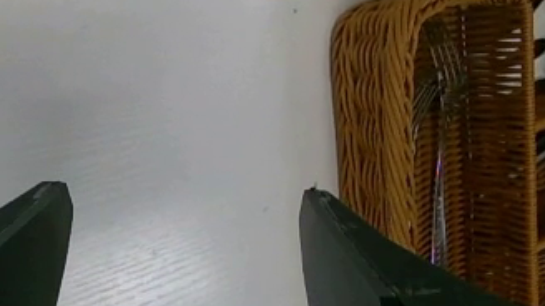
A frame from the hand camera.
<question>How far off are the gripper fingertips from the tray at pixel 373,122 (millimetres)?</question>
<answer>238 mm.</answer>
